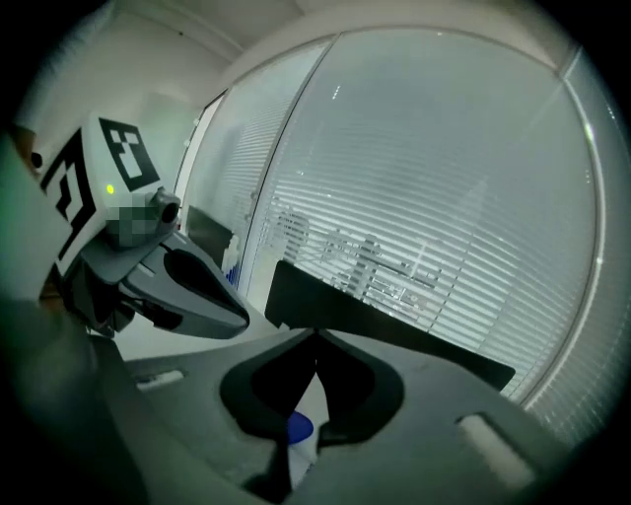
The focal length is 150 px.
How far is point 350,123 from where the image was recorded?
0.369 meters

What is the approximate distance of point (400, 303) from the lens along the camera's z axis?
0.325 meters

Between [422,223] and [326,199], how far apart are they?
261mm

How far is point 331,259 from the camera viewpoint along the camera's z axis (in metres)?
0.412

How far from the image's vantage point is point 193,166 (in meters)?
1.036

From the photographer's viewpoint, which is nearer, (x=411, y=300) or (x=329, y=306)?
(x=411, y=300)

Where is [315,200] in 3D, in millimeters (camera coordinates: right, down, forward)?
(-5, -158, 436)

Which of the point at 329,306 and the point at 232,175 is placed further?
the point at 232,175

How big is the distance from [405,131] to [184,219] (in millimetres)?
1593

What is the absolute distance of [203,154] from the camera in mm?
928

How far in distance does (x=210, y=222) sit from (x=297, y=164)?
587mm

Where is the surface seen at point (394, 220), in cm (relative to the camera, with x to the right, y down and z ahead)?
(18.9, -7.8, 33.1)

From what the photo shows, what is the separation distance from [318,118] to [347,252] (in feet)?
1.571

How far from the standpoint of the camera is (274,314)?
478 millimetres

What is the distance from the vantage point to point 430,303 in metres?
0.292

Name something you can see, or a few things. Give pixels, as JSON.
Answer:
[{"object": "pack", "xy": [302, 432]}]

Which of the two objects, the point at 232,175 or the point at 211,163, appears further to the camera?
the point at 211,163

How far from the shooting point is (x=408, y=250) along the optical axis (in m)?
0.318
